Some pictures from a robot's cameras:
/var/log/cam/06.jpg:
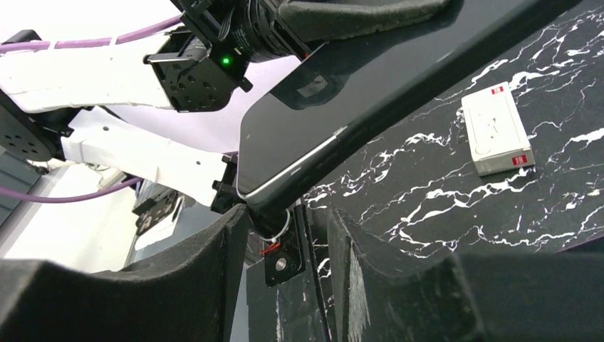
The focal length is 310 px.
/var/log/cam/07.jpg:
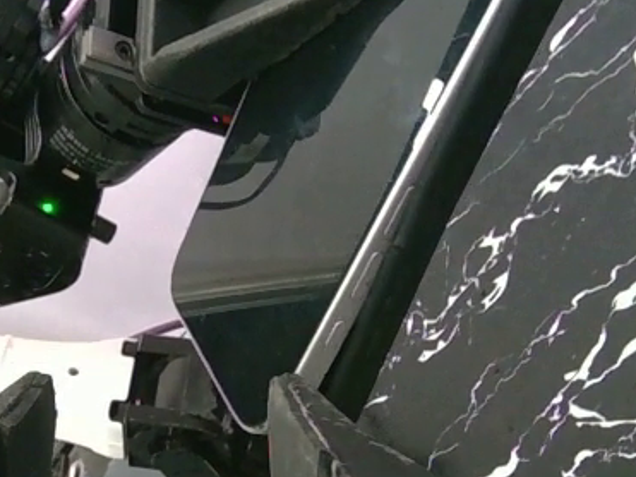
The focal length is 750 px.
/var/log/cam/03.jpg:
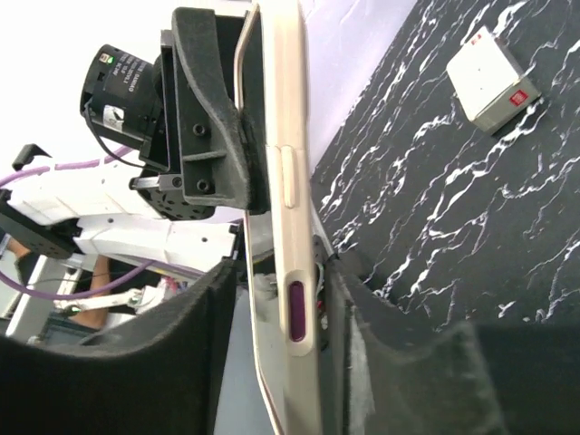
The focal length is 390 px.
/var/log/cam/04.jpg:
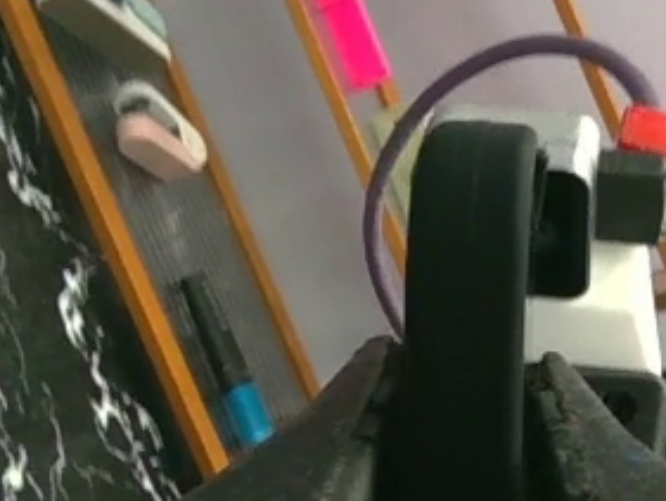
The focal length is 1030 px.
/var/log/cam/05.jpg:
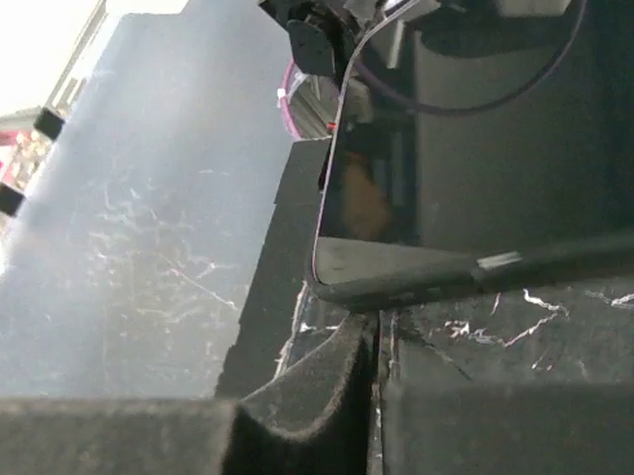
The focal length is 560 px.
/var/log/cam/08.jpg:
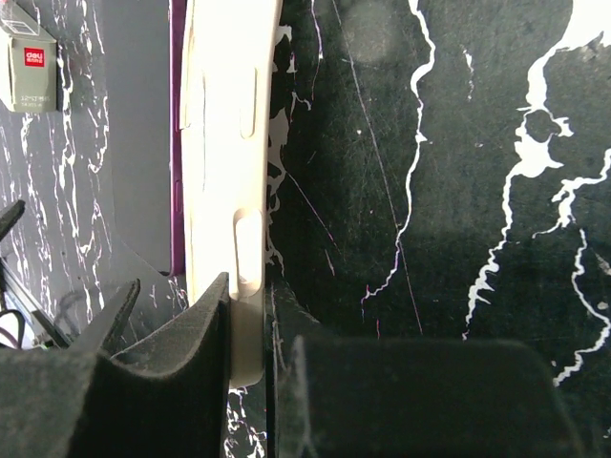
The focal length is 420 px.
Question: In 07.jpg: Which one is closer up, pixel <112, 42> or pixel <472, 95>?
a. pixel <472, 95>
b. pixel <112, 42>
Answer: a.

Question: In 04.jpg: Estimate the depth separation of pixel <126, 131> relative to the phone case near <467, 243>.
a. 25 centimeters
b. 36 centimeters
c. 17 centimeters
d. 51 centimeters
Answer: d.

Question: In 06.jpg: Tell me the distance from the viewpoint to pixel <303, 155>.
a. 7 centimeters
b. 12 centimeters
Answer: b.

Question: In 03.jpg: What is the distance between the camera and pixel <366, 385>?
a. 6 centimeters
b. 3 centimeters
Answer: a.

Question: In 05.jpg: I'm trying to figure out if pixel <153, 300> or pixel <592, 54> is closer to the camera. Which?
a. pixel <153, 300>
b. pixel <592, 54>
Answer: b.

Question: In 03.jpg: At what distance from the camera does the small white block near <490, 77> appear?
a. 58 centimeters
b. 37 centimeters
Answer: b.

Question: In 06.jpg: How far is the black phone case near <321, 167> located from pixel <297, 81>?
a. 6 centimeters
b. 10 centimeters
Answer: a.

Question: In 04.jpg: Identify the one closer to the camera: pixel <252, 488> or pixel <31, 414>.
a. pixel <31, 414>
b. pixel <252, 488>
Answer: b.

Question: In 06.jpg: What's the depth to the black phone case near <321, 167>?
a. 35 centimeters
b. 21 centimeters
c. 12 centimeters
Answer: c.

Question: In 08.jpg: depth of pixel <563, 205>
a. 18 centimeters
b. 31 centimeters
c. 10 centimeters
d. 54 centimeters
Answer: c.

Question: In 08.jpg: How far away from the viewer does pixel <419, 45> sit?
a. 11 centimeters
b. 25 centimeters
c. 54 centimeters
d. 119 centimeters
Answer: a.

